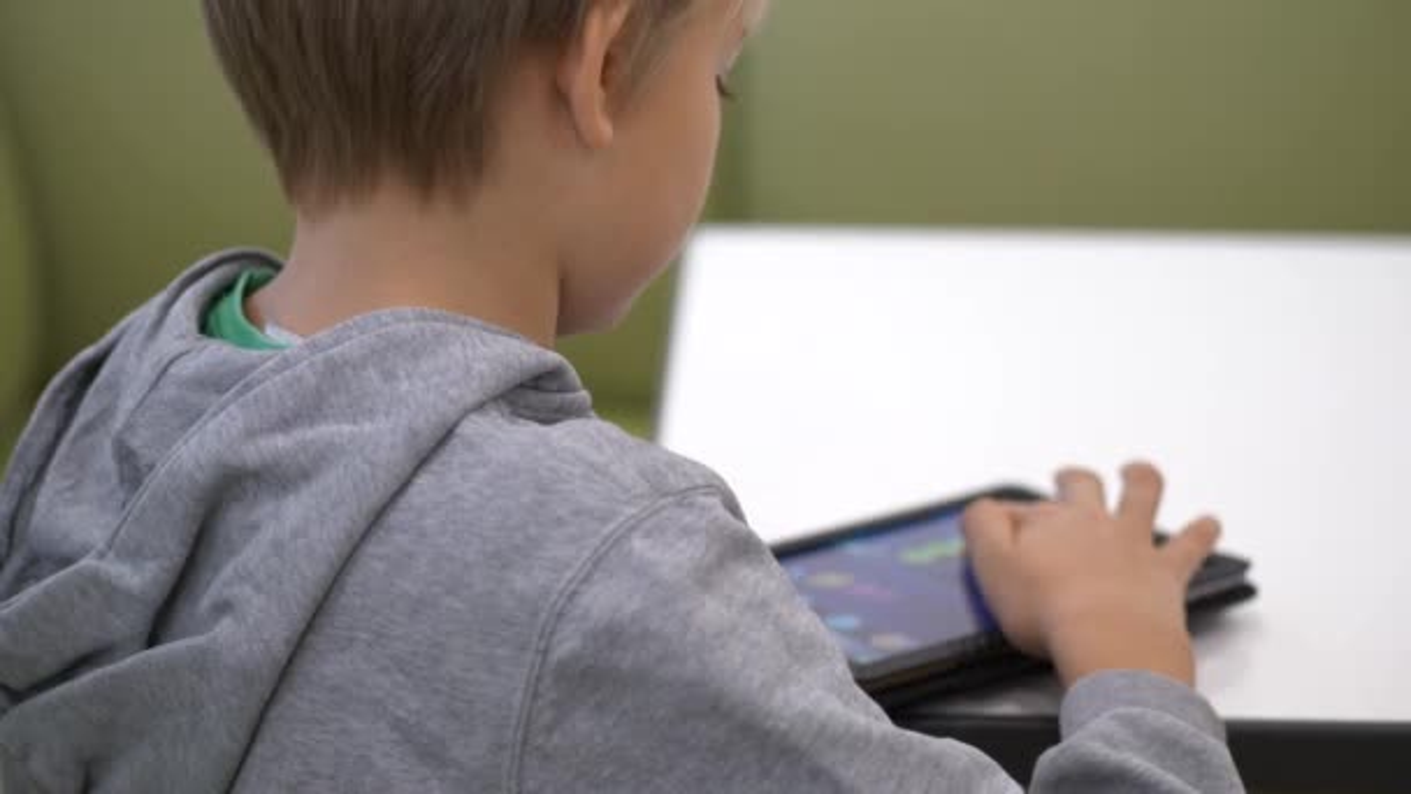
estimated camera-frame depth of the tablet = 4 ft
